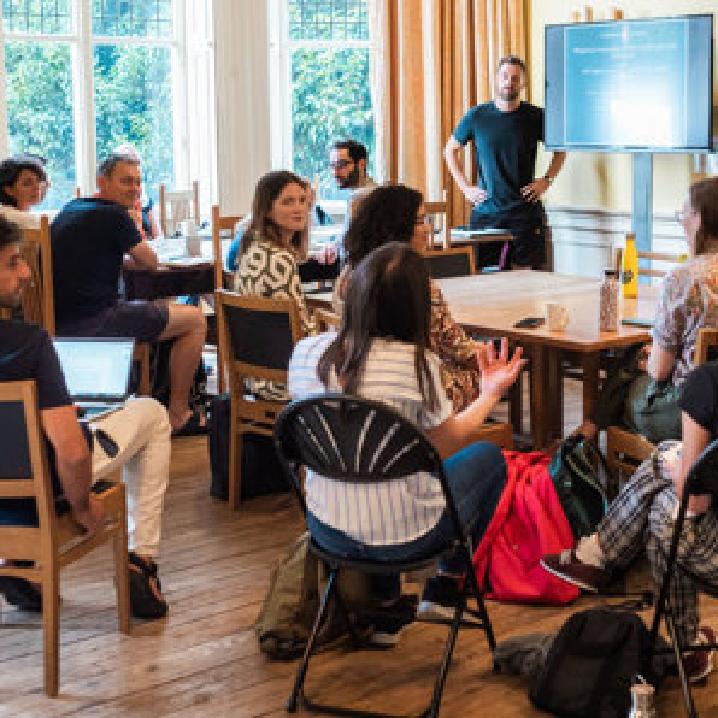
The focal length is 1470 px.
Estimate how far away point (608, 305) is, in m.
4.688
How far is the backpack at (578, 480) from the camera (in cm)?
405.5
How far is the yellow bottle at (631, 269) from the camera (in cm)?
536.1
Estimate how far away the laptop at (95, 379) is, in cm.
368.6
